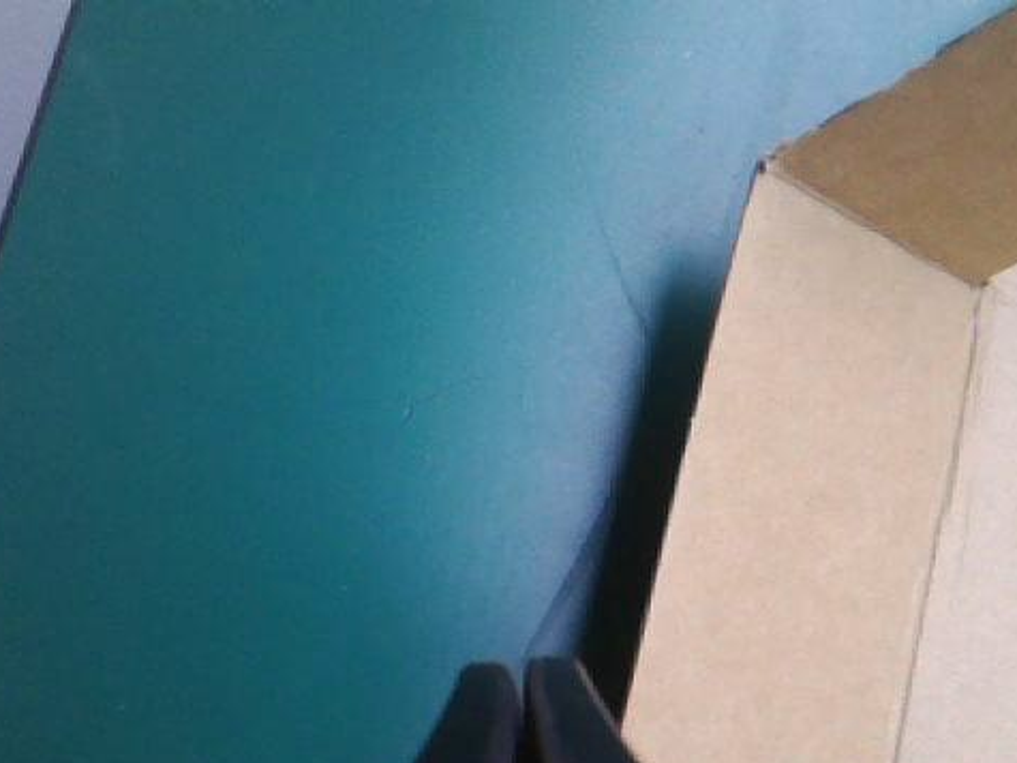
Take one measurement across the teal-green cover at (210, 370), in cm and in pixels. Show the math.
Physical span ≈ 18.5 cm
Opposite edges: (8, 232), (575, 621)
Apparent span = √((575 − 8)² + (621 − 232)²) = 688 px
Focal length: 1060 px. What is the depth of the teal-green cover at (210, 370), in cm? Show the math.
Distance = focal length × physical span / apparent span = 1060 × 18.5 / 688 = 28.5 cm
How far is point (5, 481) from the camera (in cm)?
27.8
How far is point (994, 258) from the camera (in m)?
0.304
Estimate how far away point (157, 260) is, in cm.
28.9
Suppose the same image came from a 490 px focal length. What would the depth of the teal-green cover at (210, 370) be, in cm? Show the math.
Distance = focal length × physical span / apparent span = 490 × 18.5 / 688 = 13.2 cm
